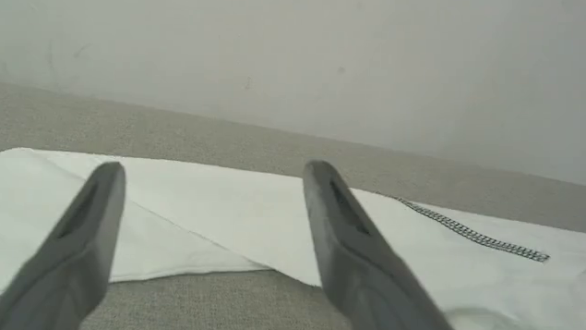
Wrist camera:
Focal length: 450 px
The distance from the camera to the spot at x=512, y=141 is 81 cm.
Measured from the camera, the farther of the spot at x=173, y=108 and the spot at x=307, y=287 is the spot at x=173, y=108.
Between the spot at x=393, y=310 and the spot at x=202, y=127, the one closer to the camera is the spot at x=393, y=310.
